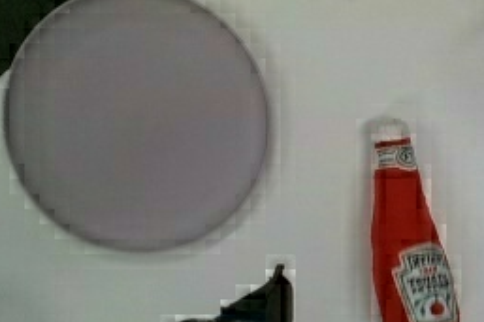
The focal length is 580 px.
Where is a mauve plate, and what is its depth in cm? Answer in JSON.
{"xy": [134, 117], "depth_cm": 51.2}
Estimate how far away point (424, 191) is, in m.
0.534
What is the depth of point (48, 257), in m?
0.523
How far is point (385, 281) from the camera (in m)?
0.513
